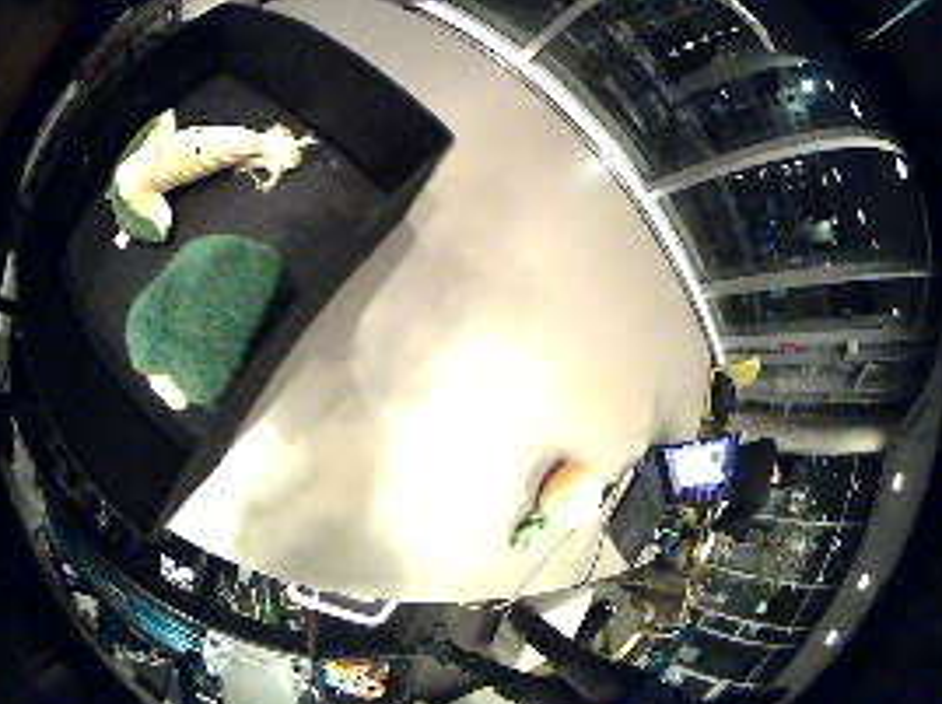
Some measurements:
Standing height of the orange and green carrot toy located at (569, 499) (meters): 0.084
